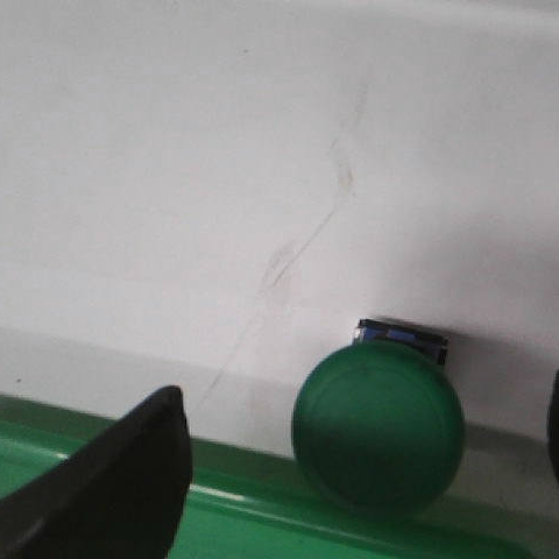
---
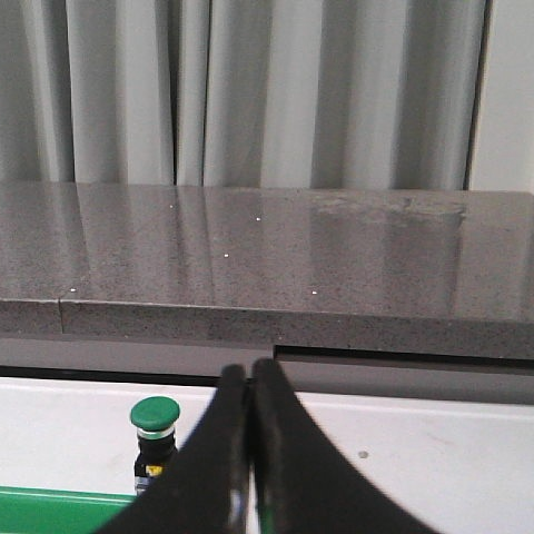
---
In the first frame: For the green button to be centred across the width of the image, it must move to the left.
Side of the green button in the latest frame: left.
